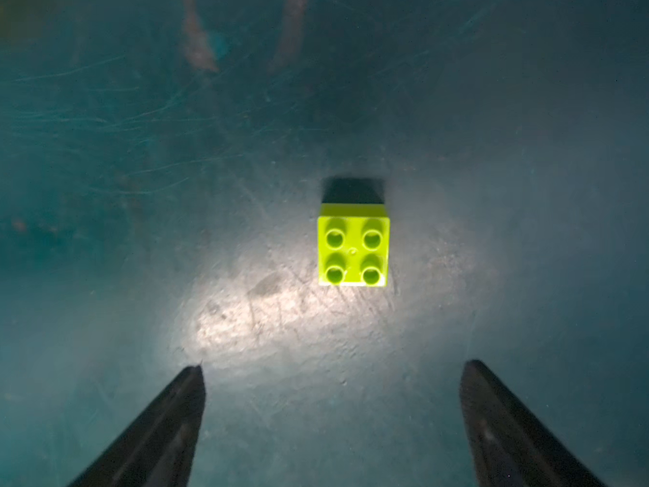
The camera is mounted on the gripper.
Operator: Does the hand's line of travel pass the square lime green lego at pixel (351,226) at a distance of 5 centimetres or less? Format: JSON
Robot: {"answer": true}
